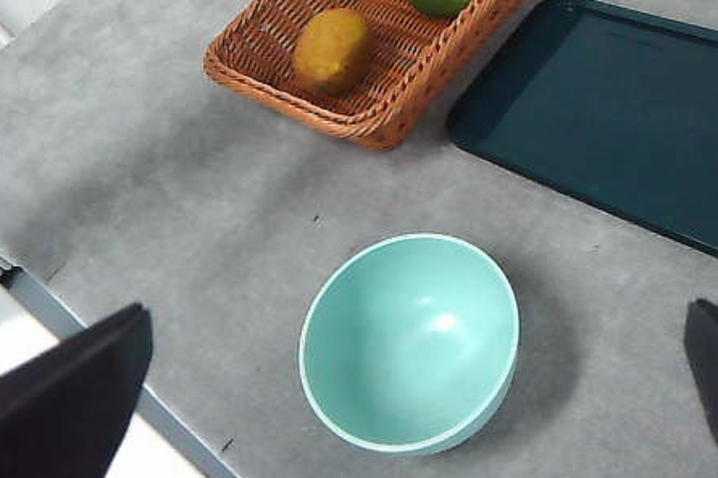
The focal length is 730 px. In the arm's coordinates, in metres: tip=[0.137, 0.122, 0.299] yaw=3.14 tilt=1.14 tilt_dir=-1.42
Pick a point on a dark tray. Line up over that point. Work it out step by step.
Dark tray: pixel (683, 133)
Where the gripper would land: below the picture
Error right in the picture ≈ 0.092 m
Error up in the picture ≈ 0.264 m
Picture right, in the arm's axes = (cos(yaw), sin(yaw)) = (cos(3.14), sin(3.14)) = (-1.000, 0.002)
Picture up, in the arm's axes = (-sin(yaw), cos(yaw)) = (-0.002, -1.000)
Move = error right × picture right + error up × picture up = 0.092 × (-1.000, 0.002) + 0.264 × (-0.002, -1.000) = (-0.093, -0.264) m
Target = tip + move = (0.137, 0.122) + (-0.093, -0.264) = (0.044, -0.142) m
Distance to move = √((-0.093)² + (-0.264)²) = 0.280 m
Already lined up (within 0.02 m)? 0.280 ≥ 0.02, so no
